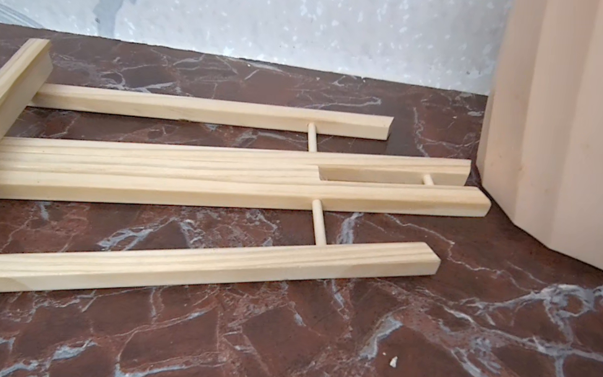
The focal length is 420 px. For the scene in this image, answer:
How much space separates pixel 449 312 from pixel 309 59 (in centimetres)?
30.2

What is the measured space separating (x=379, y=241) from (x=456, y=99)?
0.636ft

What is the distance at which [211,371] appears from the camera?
0.18 metres

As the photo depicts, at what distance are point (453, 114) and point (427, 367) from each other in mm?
237

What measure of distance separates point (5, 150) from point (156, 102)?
0.10 m

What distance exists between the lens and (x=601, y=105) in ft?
0.65

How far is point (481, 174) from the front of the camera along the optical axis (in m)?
0.30

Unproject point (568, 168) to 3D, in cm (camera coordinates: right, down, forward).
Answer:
(13.9, -0.9, 22.0)

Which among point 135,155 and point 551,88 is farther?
point 135,155

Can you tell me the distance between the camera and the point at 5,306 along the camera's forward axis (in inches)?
8.00

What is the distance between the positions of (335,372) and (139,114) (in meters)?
0.24

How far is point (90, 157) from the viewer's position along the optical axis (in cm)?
27.5

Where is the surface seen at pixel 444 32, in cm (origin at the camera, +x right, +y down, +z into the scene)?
(13.5, -13.3, 41.4)

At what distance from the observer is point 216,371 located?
0.18m

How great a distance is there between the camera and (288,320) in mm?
207

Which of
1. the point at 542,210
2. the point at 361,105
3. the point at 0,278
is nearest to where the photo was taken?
the point at 0,278

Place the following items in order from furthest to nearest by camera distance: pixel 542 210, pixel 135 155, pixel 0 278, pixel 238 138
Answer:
pixel 238 138 > pixel 135 155 > pixel 542 210 > pixel 0 278

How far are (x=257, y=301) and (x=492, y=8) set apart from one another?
335 mm

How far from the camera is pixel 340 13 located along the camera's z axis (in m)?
0.42

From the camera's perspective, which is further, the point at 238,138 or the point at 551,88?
the point at 238,138

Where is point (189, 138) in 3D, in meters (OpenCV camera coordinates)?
(-0.084, -0.032, 0.321)

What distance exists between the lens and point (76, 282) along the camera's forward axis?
8.16 inches

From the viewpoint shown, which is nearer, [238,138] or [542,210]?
[542,210]
